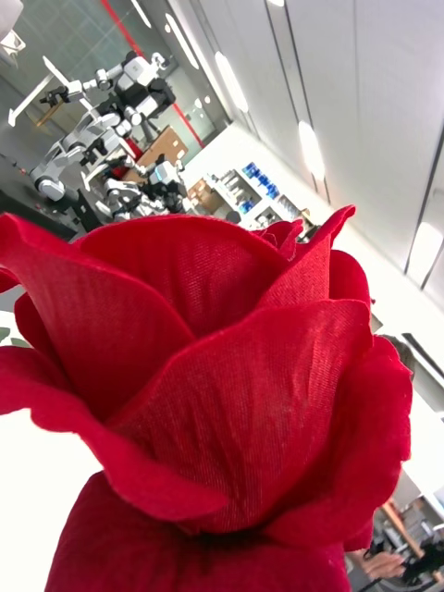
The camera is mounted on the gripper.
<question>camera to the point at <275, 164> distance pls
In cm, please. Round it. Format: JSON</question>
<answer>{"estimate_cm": 655}</answer>
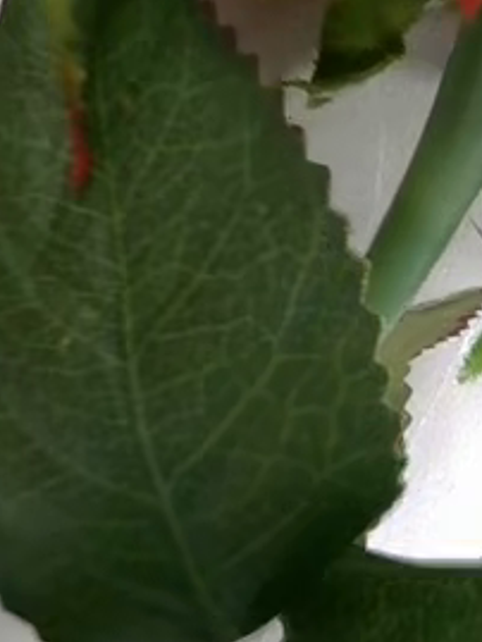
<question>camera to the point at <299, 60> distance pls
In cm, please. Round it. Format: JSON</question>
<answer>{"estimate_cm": 10}</answer>
